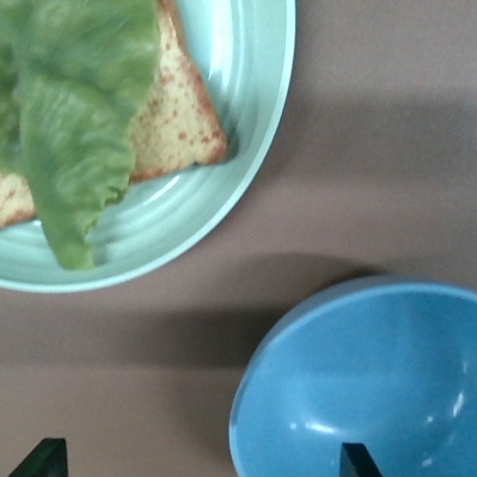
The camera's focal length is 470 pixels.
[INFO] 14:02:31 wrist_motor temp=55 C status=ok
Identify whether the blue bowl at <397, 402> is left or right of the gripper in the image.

Right

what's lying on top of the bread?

A green lettuce leaf.

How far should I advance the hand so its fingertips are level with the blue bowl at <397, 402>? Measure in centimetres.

7.7 cm

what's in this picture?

A light green plate holding bread with a lettuce leaf on it sits near an empty blue bowl on a brownish surface, with dark gripper tips at the bottom edge.

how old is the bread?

Can't tell from a photo.

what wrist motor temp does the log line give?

55 C

